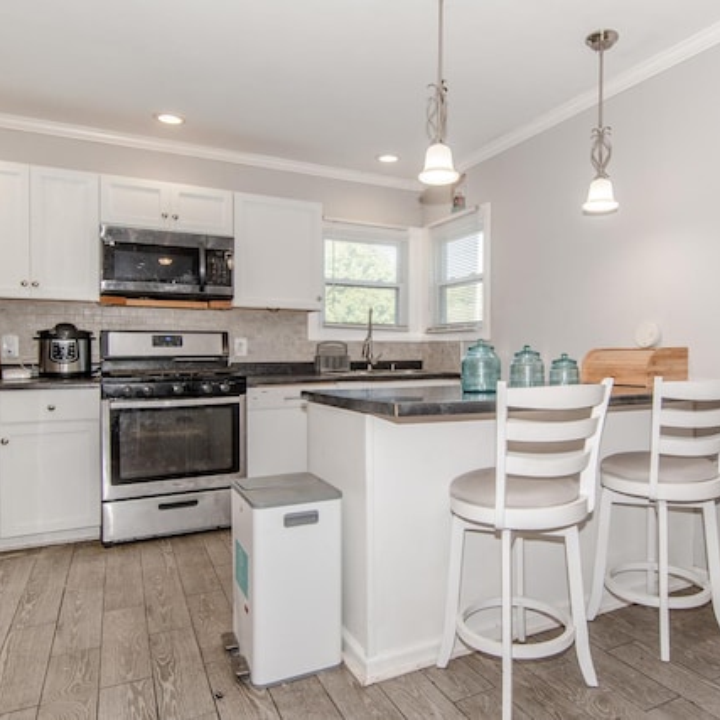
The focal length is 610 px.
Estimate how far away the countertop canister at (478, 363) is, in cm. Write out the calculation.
Edge pixels: (481, 339), (480, 394)
Actual size ≈ 20.0 cm
Apparent size = √((481 − 480)² + (394 − 339)²) = 55 px
Depth = focal length × actual size / apparent size = 610 × 20.0 / 55 = 221.8 cm
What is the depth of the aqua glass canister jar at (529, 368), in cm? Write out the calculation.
Edge pixels: (526, 344), (526, 387)
Actual size ≈ 16.4 cm
Apparent size = 387 − 344 = 43 px
Depth = focal length × actual size / apparent size = 610 × 16.4 / 43 = 232.7 cm
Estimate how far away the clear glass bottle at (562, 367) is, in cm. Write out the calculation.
Edge pixels: (564, 353), (564, 385)
Actual size ≈ 12.7 cm
Apparent size = 385 − 353 = 32 px
Depth = focal length × actual size / apparent size = 610 × 12.7 / 32 = 242.1 cm
